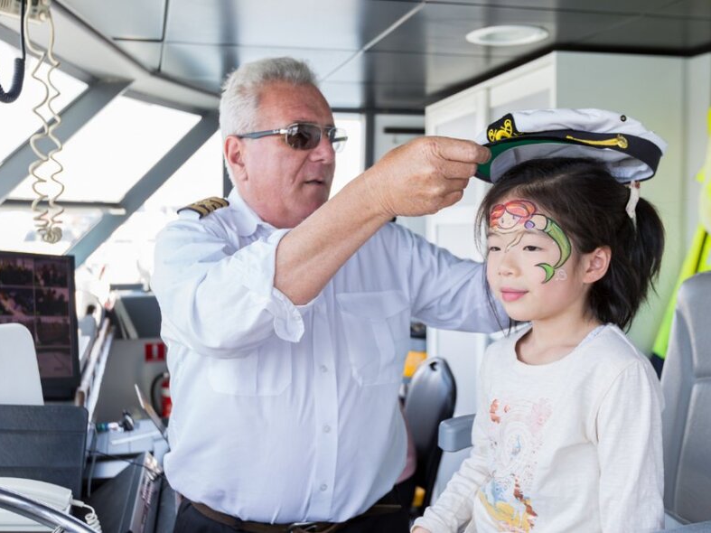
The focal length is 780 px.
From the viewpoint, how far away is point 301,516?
1748 millimetres

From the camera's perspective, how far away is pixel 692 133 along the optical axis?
3819 mm

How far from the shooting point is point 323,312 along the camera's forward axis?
1822mm

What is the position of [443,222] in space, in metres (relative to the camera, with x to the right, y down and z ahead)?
(0.61, -0.31, 5.45)

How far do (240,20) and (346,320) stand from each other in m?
2.00

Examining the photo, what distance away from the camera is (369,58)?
422 centimetres

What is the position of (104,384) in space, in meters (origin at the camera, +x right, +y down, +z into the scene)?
(-1.61, 0.75, 5.04)

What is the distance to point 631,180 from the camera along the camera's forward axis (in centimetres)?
160

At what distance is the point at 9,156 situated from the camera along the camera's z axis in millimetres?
4037

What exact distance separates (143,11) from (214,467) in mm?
2201

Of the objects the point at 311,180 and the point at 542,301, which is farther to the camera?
the point at 311,180

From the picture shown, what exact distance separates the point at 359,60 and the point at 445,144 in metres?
3.14

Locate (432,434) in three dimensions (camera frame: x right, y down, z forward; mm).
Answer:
(297, 651, 3010)

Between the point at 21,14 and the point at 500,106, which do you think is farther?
the point at 500,106

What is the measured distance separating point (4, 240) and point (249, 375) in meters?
3.09

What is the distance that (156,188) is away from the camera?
572 centimetres

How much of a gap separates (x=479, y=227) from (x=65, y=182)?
147 inches

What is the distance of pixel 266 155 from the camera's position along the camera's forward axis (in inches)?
74.2

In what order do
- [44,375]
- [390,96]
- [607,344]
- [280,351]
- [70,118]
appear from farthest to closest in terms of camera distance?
[390,96]
[70,118]
[44,375]
[280,351]
[607,344]

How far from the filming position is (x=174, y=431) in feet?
6.06

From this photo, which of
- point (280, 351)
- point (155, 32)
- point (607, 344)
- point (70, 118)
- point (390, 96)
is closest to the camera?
point (607, 344)

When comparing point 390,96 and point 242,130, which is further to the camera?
point 390,96

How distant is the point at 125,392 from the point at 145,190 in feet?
4.87
